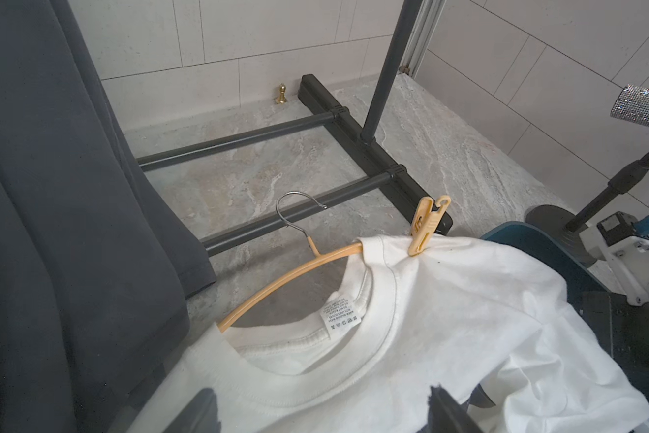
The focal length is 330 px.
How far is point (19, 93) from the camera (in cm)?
20.5
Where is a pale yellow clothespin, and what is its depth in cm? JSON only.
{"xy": [427, 218], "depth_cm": 31.2}
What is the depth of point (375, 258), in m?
0.305
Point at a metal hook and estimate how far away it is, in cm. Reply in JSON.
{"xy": [303, 193], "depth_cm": 48.2}
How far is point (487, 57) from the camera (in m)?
0.686
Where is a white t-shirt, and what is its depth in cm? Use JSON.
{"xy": [323, 393], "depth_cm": 22.9}
